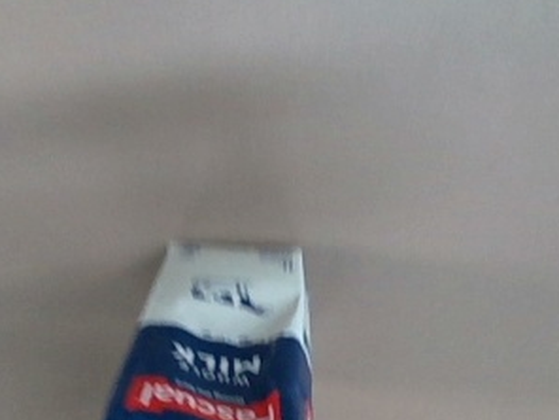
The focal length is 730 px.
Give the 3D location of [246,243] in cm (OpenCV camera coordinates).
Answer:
(-1.9, 1.9, 41.3)

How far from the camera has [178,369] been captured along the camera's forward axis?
28.2cm

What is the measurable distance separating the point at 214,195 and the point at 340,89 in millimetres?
88

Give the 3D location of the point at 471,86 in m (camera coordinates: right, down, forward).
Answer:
(0.098, -0.063, 0.393)

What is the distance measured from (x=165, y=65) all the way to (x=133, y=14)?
0.03m

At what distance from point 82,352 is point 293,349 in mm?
172

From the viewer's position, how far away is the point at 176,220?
41.0 centimetres

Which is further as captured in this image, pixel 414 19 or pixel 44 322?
pixel 44 322

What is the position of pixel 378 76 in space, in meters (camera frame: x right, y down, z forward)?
(0.050, -0.068, 0.392)

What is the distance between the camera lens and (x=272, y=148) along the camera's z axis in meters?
0.40

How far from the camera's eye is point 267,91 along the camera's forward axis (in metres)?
0.39

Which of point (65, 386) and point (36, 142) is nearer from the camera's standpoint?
point (36, 142)

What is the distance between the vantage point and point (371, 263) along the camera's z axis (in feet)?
1.37

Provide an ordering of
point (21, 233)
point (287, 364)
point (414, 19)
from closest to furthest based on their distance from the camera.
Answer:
point (287, 364) → point (414, 19) → point (21, 233)

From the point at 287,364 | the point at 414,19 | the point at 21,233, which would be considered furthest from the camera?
the point at 21,233

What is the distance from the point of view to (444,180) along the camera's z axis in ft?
1.33

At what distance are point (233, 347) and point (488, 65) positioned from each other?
200 millimetres

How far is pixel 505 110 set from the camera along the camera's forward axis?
396 mm

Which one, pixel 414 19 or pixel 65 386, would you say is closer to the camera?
pixel 414 19

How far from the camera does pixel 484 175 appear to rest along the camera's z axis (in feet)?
1.33

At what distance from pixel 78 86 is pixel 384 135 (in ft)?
0.54

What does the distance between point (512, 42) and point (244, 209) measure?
161 mm

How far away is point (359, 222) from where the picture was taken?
0.41m
